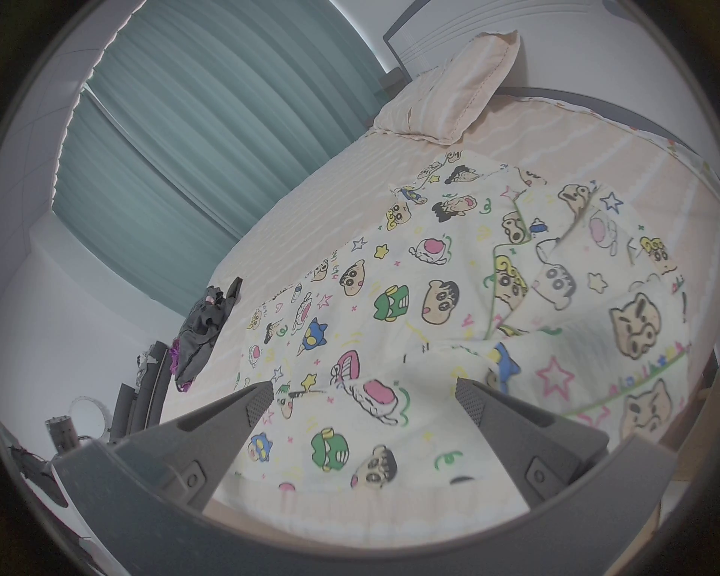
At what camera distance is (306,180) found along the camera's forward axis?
109.6cm

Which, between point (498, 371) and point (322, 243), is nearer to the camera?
point (498, 371)

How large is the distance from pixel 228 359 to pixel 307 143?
146.6 cm

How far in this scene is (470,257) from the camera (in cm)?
18.2

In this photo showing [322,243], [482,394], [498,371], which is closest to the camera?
[482,394]

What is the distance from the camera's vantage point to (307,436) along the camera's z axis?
171mm

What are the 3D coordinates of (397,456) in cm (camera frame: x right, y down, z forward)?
(2.9, 12.9, 11.8)

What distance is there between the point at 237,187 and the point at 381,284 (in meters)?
1.63

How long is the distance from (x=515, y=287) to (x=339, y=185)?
23.59 inches

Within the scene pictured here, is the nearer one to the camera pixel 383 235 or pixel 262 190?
pixel 383 235

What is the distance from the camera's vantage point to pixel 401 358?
6.44 inches

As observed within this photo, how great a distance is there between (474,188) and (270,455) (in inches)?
16.94

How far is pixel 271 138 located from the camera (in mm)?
1106

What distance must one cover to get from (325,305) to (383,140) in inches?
27.43

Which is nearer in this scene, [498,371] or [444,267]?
[498,371]

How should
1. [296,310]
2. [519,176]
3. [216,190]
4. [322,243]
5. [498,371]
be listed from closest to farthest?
[498,371] → [519,176] → [296,310] → [322,243] → [216,190]

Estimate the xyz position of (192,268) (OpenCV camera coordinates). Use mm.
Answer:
(-1709, -203, 1592)

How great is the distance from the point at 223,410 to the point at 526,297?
211 mm

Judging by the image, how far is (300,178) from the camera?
4.426 feet

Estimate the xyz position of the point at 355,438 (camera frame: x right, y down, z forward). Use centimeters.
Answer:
(-0.4, 13.5, 14.9)

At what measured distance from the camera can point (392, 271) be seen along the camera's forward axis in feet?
0.81

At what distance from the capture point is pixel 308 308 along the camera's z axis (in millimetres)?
296

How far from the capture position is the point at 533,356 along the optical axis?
9.5 centimetres
